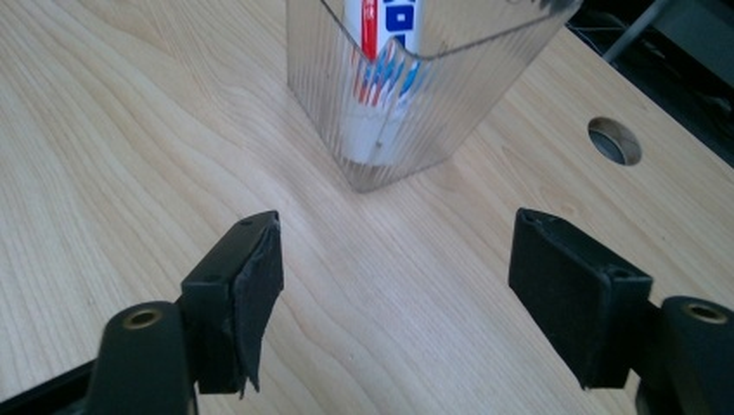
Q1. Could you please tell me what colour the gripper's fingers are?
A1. The gripper's fingers are black.

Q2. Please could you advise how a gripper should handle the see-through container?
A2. Grip it gently by its rim or side walls and keep it upright, so that the plastic doesn't crack and the item inside doesn't fall out.

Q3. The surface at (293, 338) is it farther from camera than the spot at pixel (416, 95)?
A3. yep

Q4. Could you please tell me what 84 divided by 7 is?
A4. It is 12.

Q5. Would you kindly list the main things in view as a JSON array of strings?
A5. ["light wood-grain tabletop", "clear ribbed plastic container", "white item with red and blue markings", "round hole in the tabletop", "two gripper fingers"]

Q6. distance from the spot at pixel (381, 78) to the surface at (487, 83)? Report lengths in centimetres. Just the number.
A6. 5.4

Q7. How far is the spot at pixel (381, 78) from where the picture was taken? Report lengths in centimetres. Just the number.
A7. 15.2

